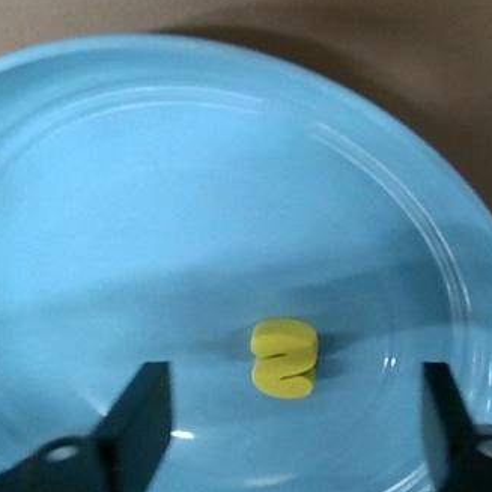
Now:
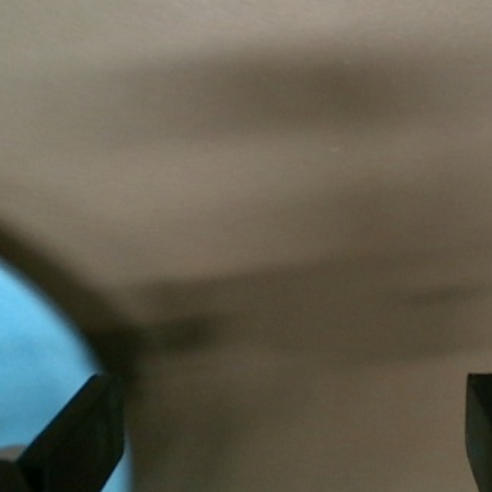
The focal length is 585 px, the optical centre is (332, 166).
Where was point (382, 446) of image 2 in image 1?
out of view
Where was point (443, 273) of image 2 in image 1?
out of view
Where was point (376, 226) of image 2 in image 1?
out of view
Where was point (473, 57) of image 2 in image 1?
out of view
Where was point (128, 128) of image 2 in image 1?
out of view
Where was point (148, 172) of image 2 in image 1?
out of view
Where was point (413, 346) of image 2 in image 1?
out of view
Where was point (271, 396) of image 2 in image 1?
out of view
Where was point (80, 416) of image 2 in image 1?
on the gripper
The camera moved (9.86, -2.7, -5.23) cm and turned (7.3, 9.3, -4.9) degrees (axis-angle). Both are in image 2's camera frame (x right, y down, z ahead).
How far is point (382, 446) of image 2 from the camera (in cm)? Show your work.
Same point in image 1: out of view, so can't triangulate
Estimated depth ≈ 23.4 cm
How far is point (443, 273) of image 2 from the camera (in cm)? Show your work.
Same point in image 1: out of view, so can't triangulate
Estimated depth ≈ 21.8 cm
